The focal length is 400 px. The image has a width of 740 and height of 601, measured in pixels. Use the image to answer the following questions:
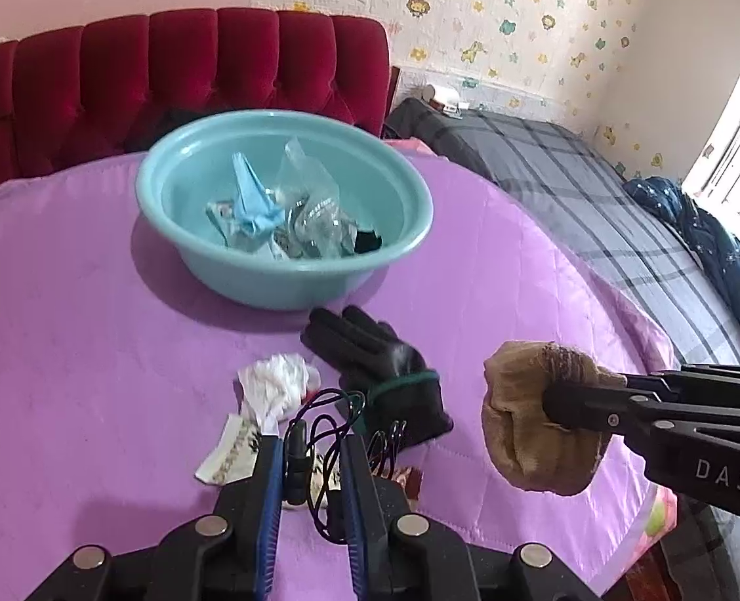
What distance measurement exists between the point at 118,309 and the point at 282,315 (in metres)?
0.15

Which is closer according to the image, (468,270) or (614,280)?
(468,270)

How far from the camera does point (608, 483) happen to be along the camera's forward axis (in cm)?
32.9

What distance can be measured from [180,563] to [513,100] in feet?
6.47

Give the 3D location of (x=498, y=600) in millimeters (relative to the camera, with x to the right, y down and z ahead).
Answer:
(28, 56, 59)

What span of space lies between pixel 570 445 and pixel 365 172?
365mm

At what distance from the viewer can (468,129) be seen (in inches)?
51.67

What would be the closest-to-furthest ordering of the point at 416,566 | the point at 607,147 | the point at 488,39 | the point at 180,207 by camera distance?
the point at 416,566, the point at 180,207, the point at 488,39, the point at 607,147

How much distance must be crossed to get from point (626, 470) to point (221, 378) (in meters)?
0.42

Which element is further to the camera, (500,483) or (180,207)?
(180,207)

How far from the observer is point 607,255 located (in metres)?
1.11

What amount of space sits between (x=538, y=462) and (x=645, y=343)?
1.427 feet

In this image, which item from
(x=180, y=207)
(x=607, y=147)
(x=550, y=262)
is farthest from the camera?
(x=607, y=147)

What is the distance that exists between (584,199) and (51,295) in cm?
160.1

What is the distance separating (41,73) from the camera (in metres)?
0.64

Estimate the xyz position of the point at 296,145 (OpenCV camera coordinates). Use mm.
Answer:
(-71, -161, 391)

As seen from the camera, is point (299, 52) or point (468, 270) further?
point (299, 52)

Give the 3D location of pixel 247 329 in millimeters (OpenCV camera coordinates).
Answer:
(-105, 25, 337)

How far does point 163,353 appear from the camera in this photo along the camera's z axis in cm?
29.6

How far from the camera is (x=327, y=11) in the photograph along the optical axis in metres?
1.05

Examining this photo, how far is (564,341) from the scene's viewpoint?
0.43 metres

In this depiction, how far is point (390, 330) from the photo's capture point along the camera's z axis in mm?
362

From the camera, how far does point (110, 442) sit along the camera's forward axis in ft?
0.77
